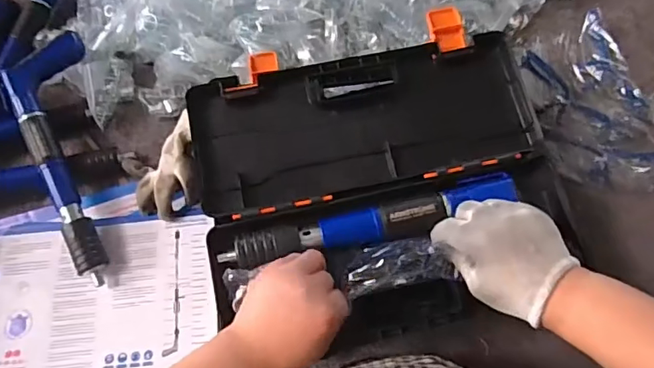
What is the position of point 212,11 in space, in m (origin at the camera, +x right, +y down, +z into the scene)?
(-0.152, -0.227, 0.650)

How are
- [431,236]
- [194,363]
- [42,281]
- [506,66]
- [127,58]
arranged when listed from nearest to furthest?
1. [194,363]
2. [431,236]
3. [506,66]
4. [42,281]
5. [127,58]

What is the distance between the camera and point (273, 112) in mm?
524

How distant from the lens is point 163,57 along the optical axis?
0.653 m

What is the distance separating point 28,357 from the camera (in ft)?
1.861

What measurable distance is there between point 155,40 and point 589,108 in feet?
1.847

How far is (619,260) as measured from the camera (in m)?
0.604

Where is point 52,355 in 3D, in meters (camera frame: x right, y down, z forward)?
(-0.303, 0.189, 0.568)

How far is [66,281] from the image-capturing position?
23.48 inches

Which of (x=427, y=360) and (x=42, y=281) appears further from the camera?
(x=42, y=281)

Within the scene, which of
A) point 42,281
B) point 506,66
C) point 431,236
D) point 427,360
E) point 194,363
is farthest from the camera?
point 42,281

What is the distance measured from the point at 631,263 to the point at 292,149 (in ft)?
1.370

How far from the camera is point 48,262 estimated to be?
2.024ft

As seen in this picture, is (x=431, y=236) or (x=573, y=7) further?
(x=573, y=7)

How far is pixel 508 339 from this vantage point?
1.846 ft

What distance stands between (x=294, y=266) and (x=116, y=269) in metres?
0.290

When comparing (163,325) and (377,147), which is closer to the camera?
(377,147)

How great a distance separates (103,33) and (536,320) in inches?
24.28

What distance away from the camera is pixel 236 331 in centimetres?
39.2

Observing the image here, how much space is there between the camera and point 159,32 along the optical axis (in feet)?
2.146

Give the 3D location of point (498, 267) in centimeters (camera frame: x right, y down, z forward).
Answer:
(13.6, 6.6, 40.7)

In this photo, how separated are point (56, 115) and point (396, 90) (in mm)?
453

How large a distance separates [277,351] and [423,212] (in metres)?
0.187
